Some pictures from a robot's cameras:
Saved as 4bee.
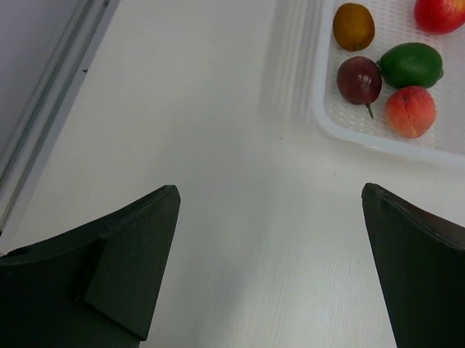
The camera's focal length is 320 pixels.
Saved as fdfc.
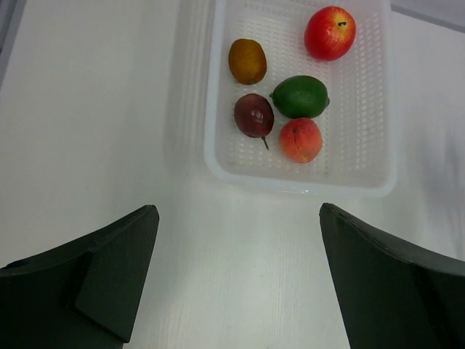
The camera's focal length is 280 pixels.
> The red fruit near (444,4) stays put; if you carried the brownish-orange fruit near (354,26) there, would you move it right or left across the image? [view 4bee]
right
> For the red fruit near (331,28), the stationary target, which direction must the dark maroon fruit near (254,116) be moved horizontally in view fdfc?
right
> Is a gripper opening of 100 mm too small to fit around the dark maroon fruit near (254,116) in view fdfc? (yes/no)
No.
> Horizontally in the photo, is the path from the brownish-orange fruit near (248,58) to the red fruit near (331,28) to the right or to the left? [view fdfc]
right
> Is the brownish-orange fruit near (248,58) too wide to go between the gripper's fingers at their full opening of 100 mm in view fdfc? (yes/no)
No.
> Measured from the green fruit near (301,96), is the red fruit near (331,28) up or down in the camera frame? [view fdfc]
up
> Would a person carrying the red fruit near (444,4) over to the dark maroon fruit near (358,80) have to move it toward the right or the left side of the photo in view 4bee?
left
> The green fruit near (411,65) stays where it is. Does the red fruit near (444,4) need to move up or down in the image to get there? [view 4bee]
down
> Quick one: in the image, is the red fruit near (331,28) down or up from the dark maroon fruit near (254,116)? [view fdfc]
up
